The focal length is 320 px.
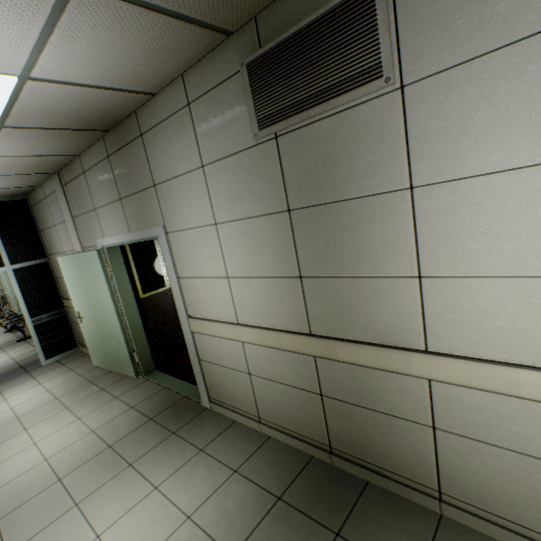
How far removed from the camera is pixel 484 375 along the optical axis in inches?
65.7

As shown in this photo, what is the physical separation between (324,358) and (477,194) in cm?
140

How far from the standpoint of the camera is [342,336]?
224cm

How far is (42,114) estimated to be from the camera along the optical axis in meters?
2.69

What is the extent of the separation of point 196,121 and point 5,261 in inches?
216

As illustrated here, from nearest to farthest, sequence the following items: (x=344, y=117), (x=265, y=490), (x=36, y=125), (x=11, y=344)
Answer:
(x=344, y=117), (x=265, y=490), (x=36, y=125), (x=11, y=344)

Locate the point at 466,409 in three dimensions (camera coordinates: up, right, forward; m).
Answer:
(-0.79, 1.11, 1.83)

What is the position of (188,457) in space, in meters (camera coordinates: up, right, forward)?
(-1.81, -0.79, 2.99)

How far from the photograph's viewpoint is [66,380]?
5286mm

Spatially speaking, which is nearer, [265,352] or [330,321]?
[330,321]

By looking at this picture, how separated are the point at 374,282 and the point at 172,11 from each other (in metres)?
1.93

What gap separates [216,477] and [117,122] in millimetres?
3532

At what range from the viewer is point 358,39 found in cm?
166

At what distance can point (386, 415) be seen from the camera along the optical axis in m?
2.19

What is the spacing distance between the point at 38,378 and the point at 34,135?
4536 mm

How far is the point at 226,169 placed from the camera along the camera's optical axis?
2.53 metres

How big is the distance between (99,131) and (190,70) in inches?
60.1

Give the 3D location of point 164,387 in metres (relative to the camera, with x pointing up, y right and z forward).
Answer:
(-1.66, -1.51, 4.42)

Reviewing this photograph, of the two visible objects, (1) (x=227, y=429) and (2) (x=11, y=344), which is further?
(2) (x=11, y=344)

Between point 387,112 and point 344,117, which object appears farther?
point 344,117

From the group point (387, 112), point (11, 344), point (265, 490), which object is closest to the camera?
point (387, 112)

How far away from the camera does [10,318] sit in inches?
364

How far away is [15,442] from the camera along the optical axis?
376 centimetres
